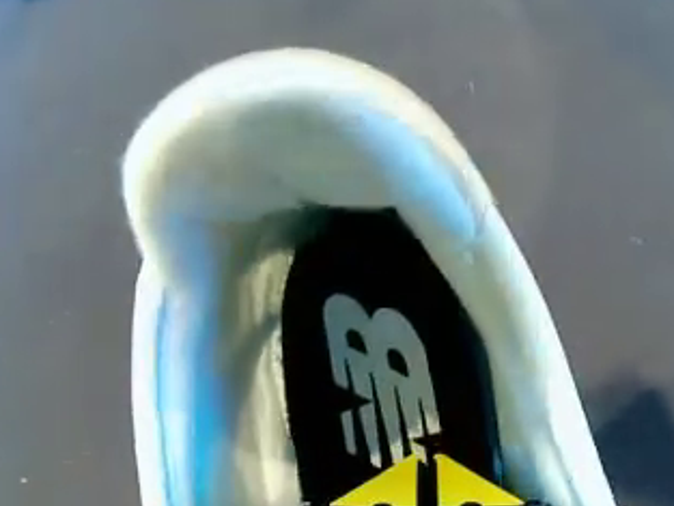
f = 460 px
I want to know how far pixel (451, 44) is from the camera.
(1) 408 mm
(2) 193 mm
2
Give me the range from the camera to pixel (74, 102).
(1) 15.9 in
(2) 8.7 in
2
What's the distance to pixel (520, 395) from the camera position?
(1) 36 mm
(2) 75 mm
2
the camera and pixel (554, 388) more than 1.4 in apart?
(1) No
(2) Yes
2
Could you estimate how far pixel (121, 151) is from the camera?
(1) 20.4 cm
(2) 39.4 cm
1
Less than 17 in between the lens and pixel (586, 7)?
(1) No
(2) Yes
2
